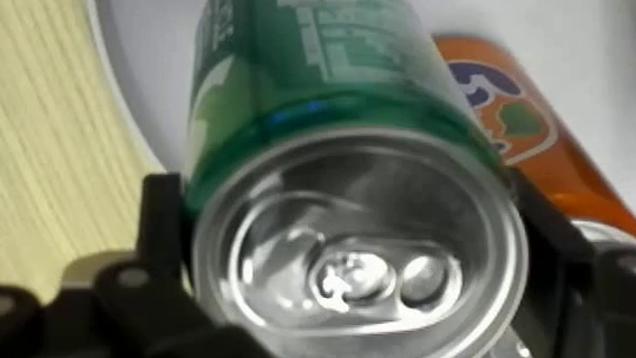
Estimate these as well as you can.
> pixel (443,208) further from lens than pixel (138,98)
Answer in JSON.
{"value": false}
> pixel (414,134) further from lens than pixel (183,99)
Answer in JSON.
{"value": false}
> pixel (490,82) further from lens than pixel (221,189)
Answer in JSON.
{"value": true}
> If I'm looking through this camera, how far away is pixel (312,320)? Measure in m. Answer in JSON.
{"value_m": 0.150}
